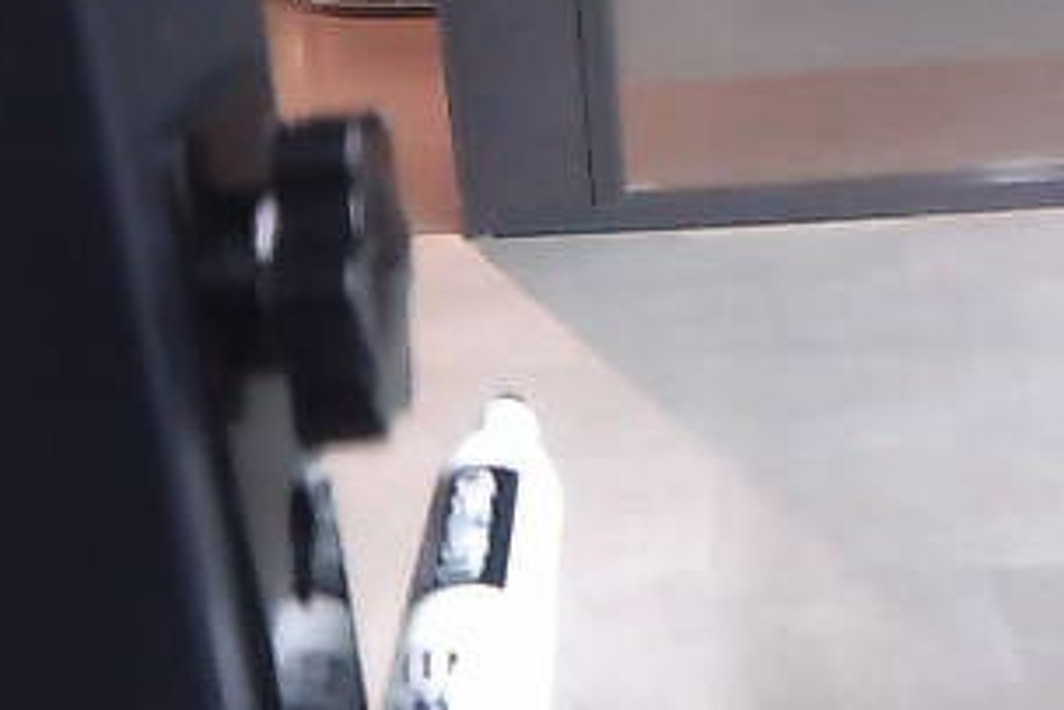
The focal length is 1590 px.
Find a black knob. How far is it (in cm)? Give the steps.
Position in the image: (337, 243)
Endpoints: (334, 120), (334, 438)
Span in pixels = 438 - 120 = 318 px
Real span: about 2.1 cm
Distance from the camera = focal length * real span / span in pixels = 1590 * 2.1 / 318 = 10.5 cm
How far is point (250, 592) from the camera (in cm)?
10.5
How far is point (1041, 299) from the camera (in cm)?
252.0
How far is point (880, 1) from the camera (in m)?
2.78
